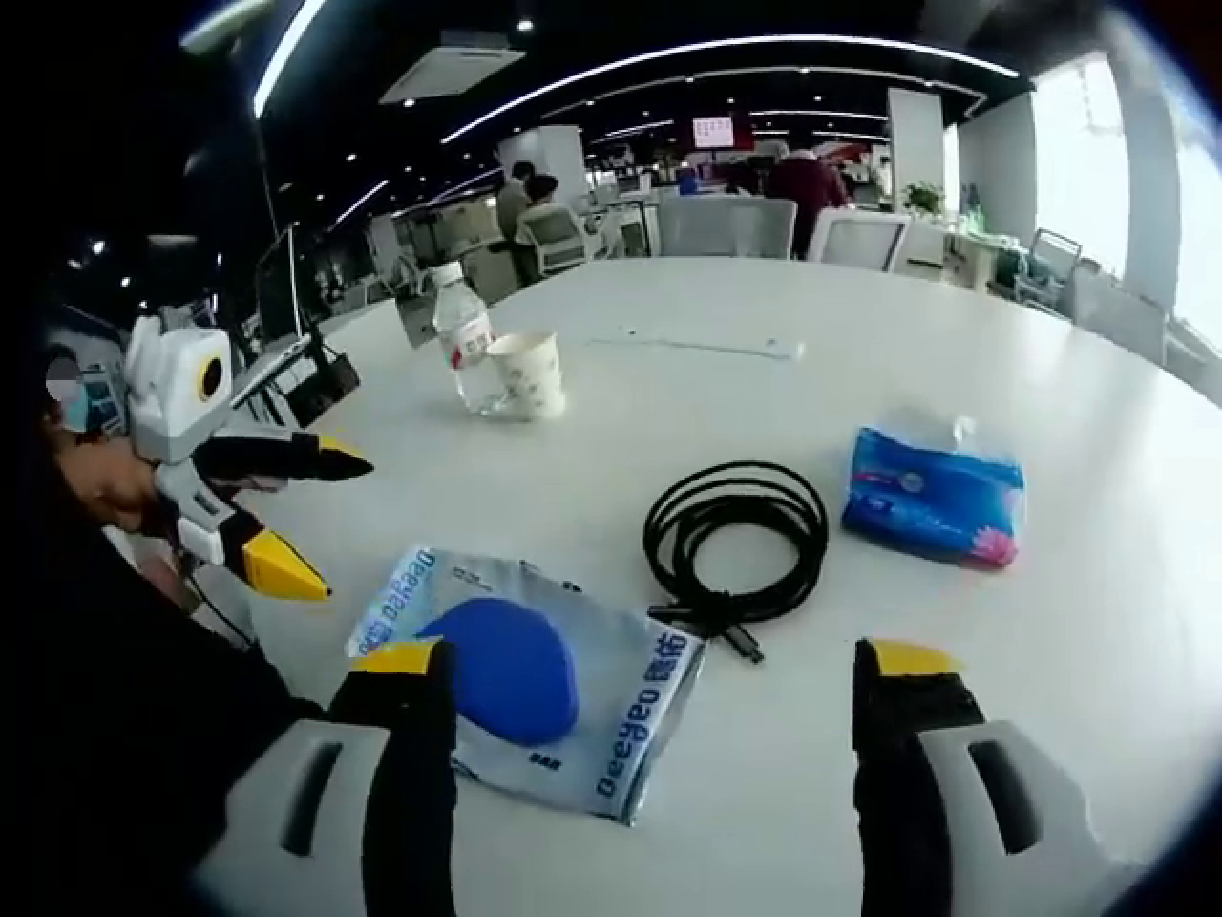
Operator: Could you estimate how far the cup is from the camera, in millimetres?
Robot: Around 379 mm.
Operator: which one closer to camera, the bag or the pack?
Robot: The nearer one is the bag.
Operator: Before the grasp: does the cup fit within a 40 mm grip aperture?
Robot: No.
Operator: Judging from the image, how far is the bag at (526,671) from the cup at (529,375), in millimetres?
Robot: Roughly 278 mm.
